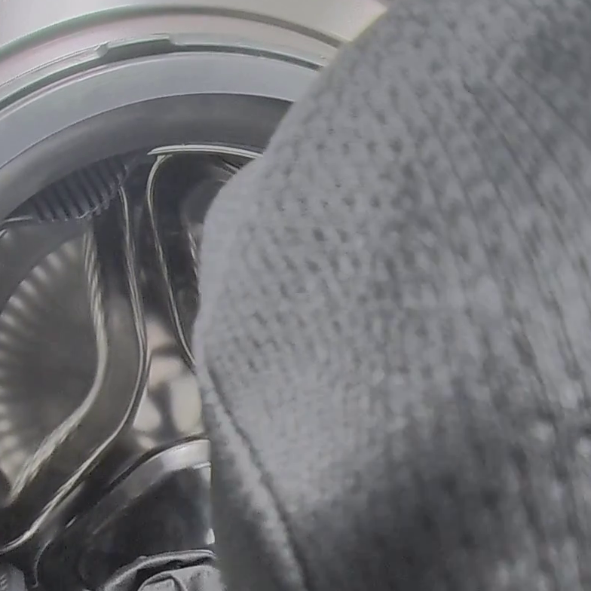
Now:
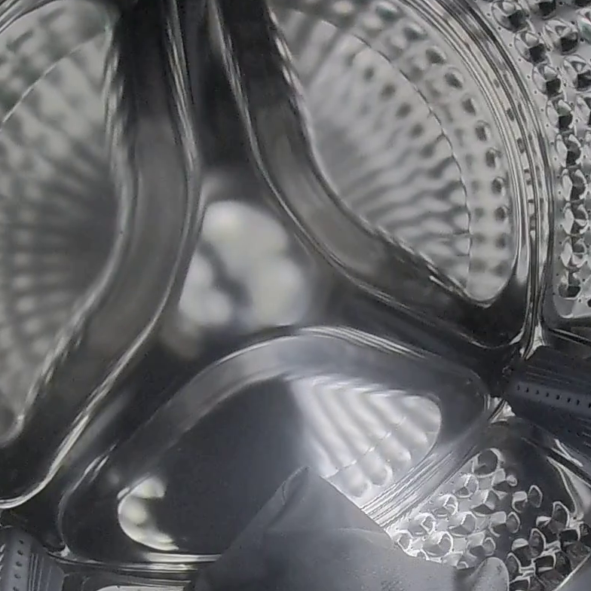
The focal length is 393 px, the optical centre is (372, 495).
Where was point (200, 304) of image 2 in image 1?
[142, 420]
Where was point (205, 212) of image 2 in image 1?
[150, 358]
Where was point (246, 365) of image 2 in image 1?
[170, 460]
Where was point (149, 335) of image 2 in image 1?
[110, 439]
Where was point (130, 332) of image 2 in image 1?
[99, 436]
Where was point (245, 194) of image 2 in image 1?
[170, 355]
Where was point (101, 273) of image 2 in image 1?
[82, 399]
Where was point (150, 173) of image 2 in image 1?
[114, 340]
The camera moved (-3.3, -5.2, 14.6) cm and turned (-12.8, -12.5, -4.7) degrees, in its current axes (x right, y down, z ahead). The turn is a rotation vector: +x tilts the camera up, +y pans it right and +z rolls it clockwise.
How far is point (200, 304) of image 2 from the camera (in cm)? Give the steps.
In image 1: (142, 420)
Lens distortion: too large to triangulate
Depth ≈ 20.3 cm
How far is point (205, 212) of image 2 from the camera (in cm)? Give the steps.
In image 1: (150, 358)
Lens distortion: too large to triangulate
Depth ≈ 17.3 cm
